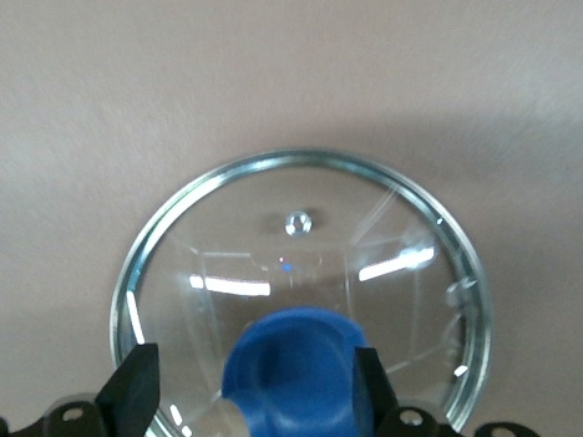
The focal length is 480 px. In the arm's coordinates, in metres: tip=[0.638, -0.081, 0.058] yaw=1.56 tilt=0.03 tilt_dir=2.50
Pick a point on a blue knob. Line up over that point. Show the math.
Blue knob: at (298, 385)
Going straight down, the gripper lands at: (256, 375)
Gap right in the image ≈ 0.015 m
Gap up in the image ≈ -0.004 m
Image right, in the arm's axes = (cos(yaw), sin(yaw)) = (cos(1.56), sin(1.56)) = (0.011, 1.000)
Image up, in the arm's axes = (-sin(yaw), cos(yaw)) = (-1.000, 0.011)
Move = gap right * image right + gap up * image up = 0.015 * (0.011, 1.000) + (-0.004) * (-1.000, 0.011) = (0.004, 0.015) m
Target = tip + move = (0.638, -0.081) + (0.004, 0.015) = (0.642, -0.066) m
Length of the move = sqrt(0.004^2 + 0.015^2) = 0.016 m
Lined up before moving (within 0.02 m)? 0.016 < 0.02, so yes
